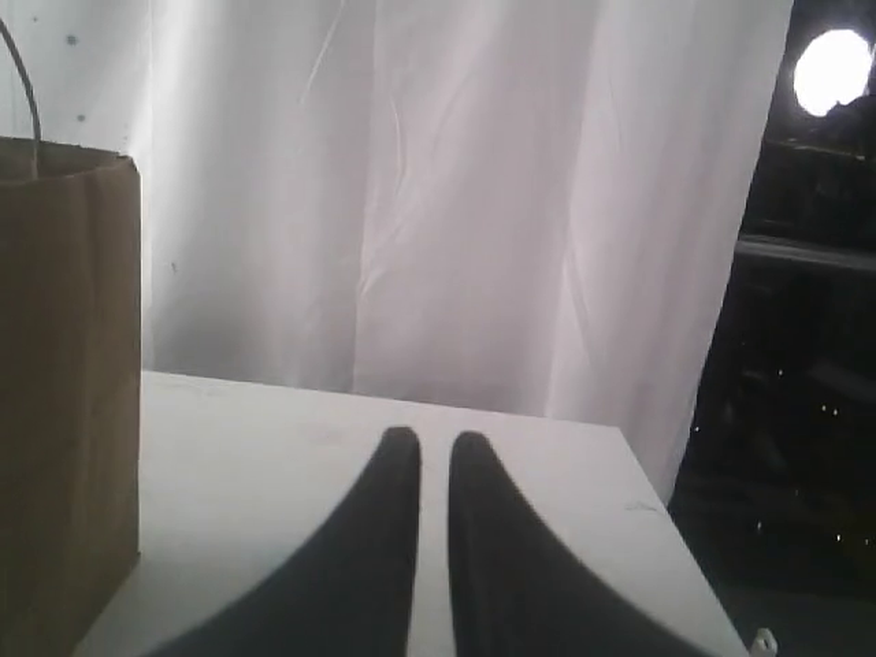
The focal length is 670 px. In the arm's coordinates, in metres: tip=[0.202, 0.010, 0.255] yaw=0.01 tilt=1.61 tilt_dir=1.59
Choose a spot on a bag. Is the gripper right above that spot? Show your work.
Bag: pixel (69, 197)
Going straight down, the gripper lands: below the picture
Offset right in the picture ≈ -0.166 m
Offset up in the picture ≈ 0.206 m
Picture right, in the arm's axes = (cos(yaw), sin(yaw)) = (cos(0.01), sin(0.01)) = (1.000, 0.010)
Picture up, in the arm's axes = (-sin(yaw), cos(yaw)) = (-0.010, 1.000)
Move = offset right × picture right + offset up × picture up = -0.166 × (1.000, 0.010) + 0.206 × (-0.010, 1.000) = (-0.168, 0.204) m
New position = tip + move = (0.202, 0.010) + (-0.168, 0.204) = (0.034, 0.214) m
Distance to move = √((-0.168)² + 0.204²) = 0.264 m
Lined up (within 0.02 m)? 0.264 ≥ 0.02, so no
